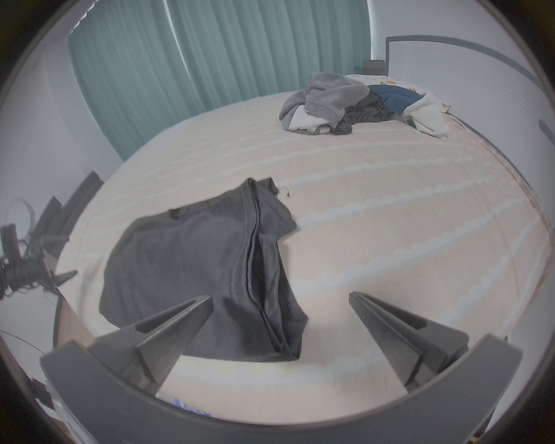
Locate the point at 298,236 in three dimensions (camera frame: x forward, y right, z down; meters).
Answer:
(0.168, 0.024, 0.015)

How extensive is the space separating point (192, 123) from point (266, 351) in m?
1.194

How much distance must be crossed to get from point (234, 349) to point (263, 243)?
10.3 centimetres

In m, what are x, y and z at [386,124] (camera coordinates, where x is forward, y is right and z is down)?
(0.325, 0.315, -0.283)

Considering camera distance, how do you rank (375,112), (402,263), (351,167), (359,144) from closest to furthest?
(402,263) → (351,167) → (359,144) → (375,112)

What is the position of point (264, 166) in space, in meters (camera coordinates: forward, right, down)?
(0.265, -0.024, -0.102)

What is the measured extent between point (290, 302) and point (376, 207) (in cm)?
15.3

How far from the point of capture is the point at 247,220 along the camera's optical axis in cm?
16.9

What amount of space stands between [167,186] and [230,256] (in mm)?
292

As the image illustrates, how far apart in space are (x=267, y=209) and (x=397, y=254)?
15.4 centimetres

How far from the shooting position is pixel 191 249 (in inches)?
6.38

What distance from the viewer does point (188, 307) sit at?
0.069m

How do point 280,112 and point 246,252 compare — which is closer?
point 246,252

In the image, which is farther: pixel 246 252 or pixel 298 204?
pixel 298 204

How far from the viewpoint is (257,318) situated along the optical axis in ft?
0.368

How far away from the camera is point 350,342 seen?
0.094 m

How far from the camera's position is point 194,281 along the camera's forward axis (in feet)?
0.465

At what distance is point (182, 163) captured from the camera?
0.368 m

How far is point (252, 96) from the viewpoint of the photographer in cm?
117.8

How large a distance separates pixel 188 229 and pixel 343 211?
201 mm

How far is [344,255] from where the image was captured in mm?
143

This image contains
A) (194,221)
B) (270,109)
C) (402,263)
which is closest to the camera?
(402,263)

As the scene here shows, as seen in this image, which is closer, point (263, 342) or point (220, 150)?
point (263, 342)
